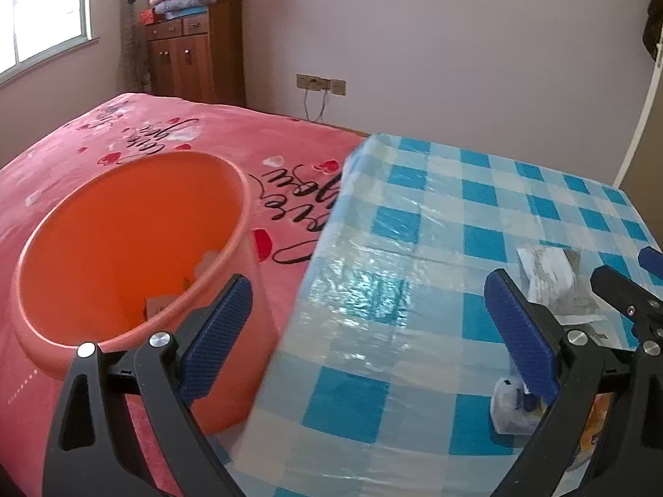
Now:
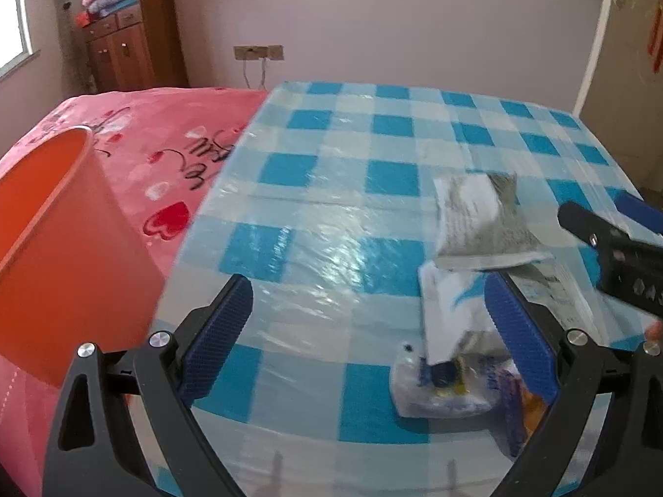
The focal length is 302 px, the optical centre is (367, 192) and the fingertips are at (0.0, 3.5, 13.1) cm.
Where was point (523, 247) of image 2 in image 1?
[587, 310]
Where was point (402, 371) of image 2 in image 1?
[503, 399]
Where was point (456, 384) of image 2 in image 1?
[538, 410]
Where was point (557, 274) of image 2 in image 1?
[605, 332]
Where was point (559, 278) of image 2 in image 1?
[607, 336]
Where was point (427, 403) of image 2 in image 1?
[520, 423]
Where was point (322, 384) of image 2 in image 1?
[438, 410]
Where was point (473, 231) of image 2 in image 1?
[555, 296]
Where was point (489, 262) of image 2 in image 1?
[564, 320]
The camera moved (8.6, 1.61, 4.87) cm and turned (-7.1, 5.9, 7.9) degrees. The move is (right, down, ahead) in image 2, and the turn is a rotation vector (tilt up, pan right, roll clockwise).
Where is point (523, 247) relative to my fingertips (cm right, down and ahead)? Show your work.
In image 1: (587, 310)
Lens distortion: too large to triangulate
Depth by eye ≈ 21.1 cm
Right of the camera ≈ 12.1 cm
Down from the camera ≈ 4.3 cm
Offset = (right, down, depth) − fingertips = (12.1, 4.3, 21.1) − (0.0, 3.5, 13.1) = (12.1, 0.8, 8.0) cm
Between the fingers? no
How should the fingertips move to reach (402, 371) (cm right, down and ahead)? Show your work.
In image 1: (503, 399)
Lens distortion: too large to triangulate
Depth by eye ≈ 15.7 cm
Right of the camera ≈ 2.1 cm
Down from the camera ≈ 10.7 cm
Offset = (right, down, depth) − fingertips = (2.1, 10.7, 15.7) − (0.0, 3.5, 13.1) = (2.1, 7.2, 2.6) cm
Between the fingers? no
